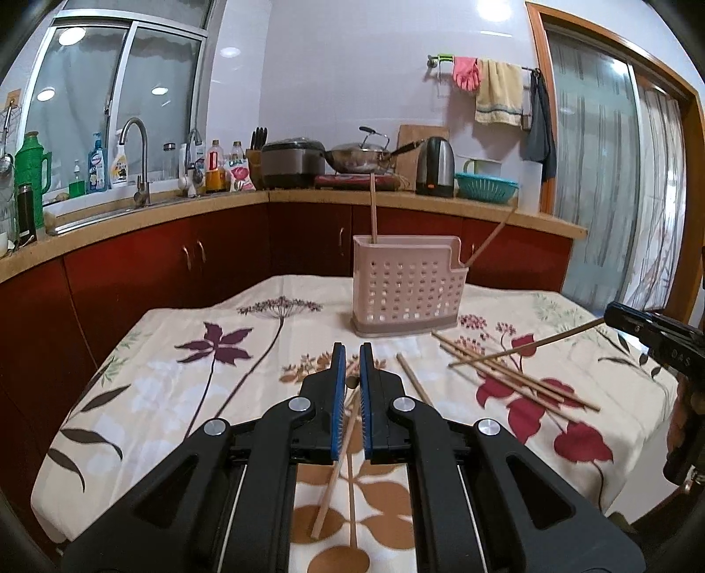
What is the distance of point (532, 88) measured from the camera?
82.6cm

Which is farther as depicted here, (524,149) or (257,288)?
(524,149)

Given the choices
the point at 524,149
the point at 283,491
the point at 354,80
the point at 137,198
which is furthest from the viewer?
the point at 354,80

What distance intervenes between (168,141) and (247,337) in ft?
4.59

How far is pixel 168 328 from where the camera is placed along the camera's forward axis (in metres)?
0.39

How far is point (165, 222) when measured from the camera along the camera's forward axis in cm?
59.2

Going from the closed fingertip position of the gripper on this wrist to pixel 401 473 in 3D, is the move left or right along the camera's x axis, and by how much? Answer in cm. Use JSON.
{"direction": "right", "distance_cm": 4.4}

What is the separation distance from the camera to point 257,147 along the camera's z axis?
1.21 m

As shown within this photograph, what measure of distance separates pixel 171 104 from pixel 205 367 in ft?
5.14

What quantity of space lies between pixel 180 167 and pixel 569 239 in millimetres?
1640

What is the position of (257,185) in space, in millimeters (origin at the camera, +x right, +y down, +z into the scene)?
(-453, -468, 1174)

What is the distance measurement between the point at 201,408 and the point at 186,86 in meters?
1.75

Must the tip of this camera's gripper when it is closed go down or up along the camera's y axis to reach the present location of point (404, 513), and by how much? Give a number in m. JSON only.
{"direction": "down", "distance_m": 0.152}

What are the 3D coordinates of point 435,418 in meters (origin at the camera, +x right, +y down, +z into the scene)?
(0.022, 0.036, 0.065)

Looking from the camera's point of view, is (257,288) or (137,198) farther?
(137,198)

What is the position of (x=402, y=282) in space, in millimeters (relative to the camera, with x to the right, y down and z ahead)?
(70, -3, 388)

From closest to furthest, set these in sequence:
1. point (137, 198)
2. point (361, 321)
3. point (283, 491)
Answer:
point (283, 491)
point (361, 321)
point (137, 198)

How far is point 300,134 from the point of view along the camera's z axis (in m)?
1.43

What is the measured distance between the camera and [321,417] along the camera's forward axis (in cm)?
7.0

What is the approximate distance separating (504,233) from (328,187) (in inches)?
26.00

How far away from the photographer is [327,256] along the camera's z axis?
97.4 centimetres

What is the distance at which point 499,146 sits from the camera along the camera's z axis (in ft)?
3.47

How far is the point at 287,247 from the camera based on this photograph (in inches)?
40.69

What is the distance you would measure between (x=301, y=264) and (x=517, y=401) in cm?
89.0

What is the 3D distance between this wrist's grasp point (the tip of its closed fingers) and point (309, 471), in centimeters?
15.5

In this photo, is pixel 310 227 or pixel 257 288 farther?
pixel 310 227

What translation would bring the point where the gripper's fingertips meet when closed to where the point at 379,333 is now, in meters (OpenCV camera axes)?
(0.041, 0.041, 0.285)
